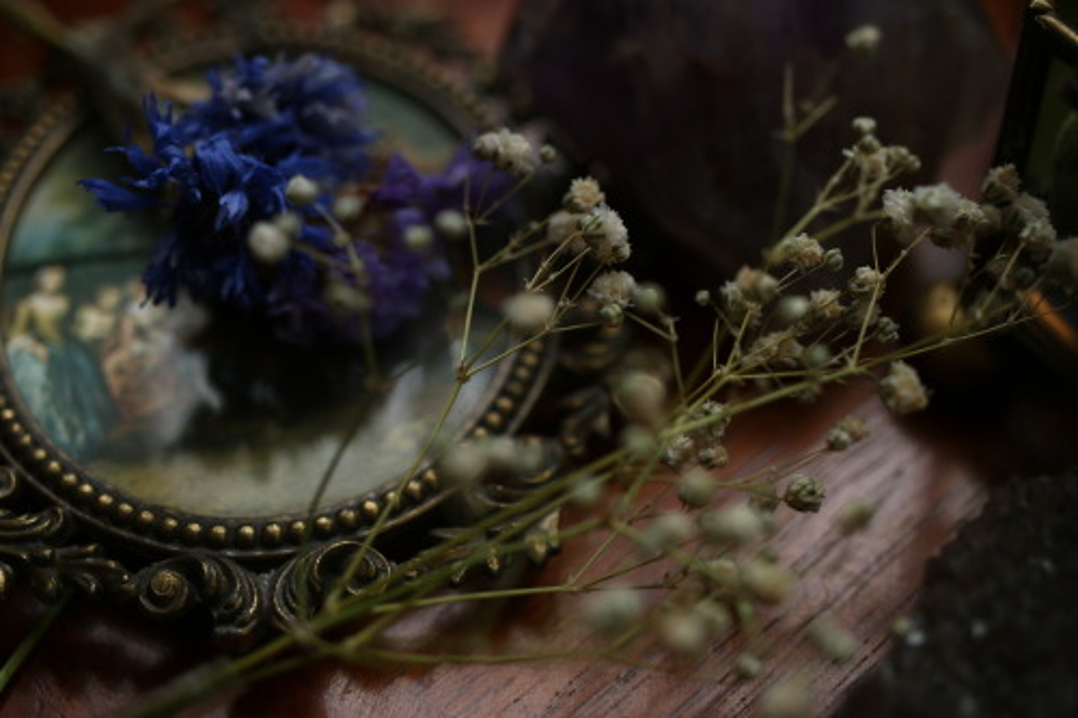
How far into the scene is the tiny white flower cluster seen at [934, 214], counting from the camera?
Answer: Approximately 17.8 cm.
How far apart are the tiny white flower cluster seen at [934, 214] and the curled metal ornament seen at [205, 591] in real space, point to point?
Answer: Approximately 9.1 cm.
